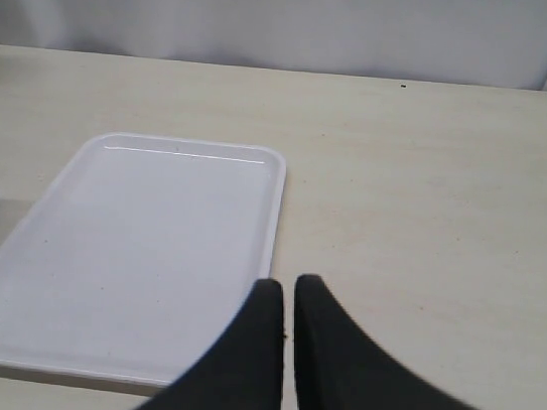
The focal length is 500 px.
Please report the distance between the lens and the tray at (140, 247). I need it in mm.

Approximately 402 mm

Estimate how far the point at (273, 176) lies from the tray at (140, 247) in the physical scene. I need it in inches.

Approximately 5.9 in

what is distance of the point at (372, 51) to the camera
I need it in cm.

Approximately 66.8 cm

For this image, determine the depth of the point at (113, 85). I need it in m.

Approximately 0.636 m

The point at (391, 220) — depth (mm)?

Approximately 448 mm

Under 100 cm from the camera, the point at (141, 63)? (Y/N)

Y

